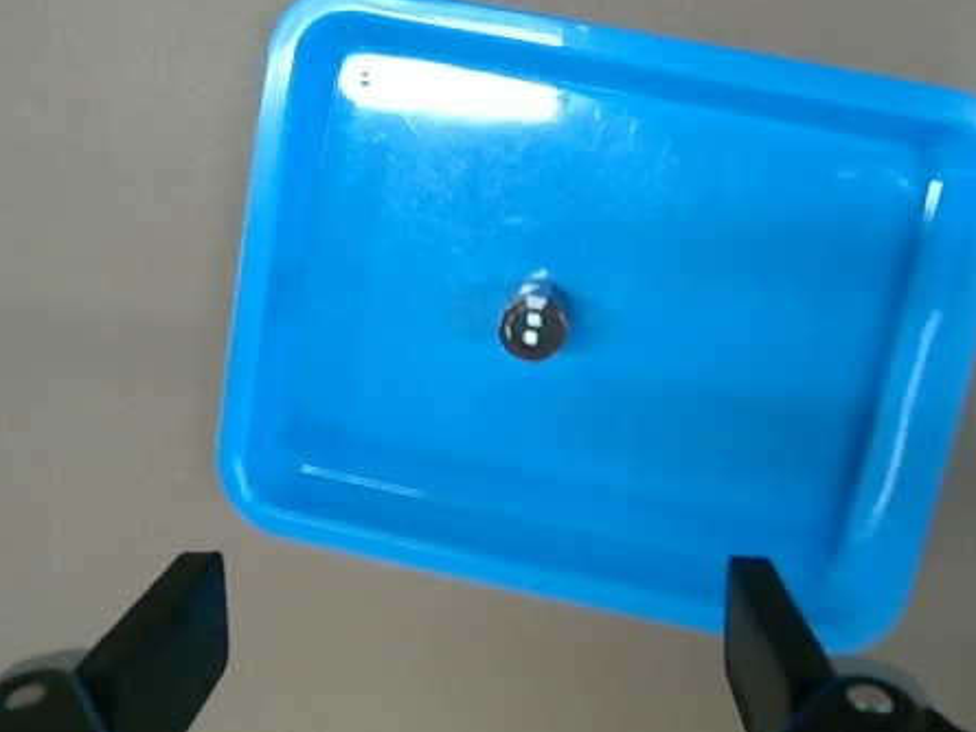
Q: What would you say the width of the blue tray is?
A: 33.2 cm
